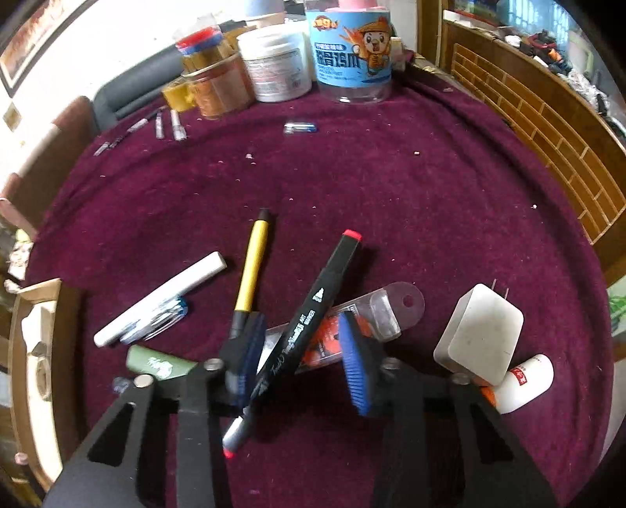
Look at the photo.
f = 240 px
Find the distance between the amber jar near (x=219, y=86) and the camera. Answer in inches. 9.3 in
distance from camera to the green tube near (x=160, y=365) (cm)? 12.7 cm
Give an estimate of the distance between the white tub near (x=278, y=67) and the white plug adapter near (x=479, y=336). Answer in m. 0.326 m
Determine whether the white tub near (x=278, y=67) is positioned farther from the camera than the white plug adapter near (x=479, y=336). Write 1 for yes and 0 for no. 1
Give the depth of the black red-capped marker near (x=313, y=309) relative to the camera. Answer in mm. 117 mm
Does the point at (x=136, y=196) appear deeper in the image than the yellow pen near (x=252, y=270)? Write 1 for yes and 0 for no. 1
